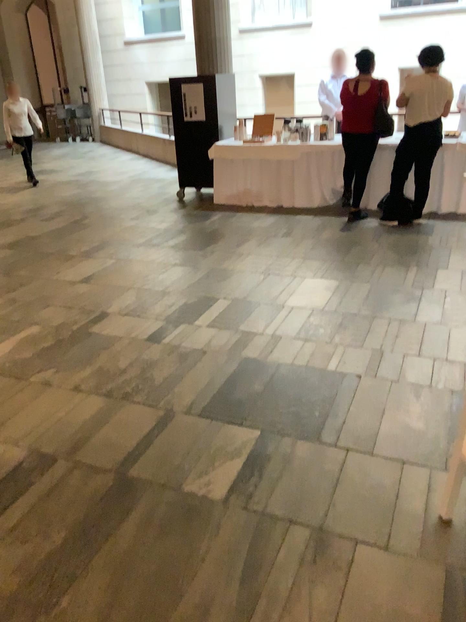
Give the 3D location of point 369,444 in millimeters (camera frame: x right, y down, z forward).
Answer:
(578, 580, 2215)

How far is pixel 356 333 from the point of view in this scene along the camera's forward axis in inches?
125

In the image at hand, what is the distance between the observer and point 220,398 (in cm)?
259

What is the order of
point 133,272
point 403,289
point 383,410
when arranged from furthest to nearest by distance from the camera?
point 133,272 > point 403,289 > point 383,410

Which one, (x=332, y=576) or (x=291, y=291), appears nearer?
(x=332, y=576)

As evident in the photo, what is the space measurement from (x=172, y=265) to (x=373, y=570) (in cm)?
331

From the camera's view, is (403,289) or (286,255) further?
(286,255)

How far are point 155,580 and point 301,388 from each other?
1.23 m

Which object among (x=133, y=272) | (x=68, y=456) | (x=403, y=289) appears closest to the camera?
(x=68, y=456)

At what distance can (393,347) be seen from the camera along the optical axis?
2.98m

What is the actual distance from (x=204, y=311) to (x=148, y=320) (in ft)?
1.29

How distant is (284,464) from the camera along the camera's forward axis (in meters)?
2.13

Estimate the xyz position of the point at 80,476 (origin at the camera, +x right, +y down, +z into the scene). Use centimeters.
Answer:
(-63, 69, 213)

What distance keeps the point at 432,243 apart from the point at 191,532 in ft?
12.6

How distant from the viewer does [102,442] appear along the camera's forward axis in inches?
91.5

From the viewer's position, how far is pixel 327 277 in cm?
409

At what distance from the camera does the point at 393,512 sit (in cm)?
187

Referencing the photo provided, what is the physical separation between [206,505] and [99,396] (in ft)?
3.22

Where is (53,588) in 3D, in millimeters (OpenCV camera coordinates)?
(-580, 894, 1659)

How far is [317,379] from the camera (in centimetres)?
271

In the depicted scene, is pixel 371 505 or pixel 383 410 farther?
pixel 383 410

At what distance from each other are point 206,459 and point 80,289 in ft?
7.72

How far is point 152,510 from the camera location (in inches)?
76.4
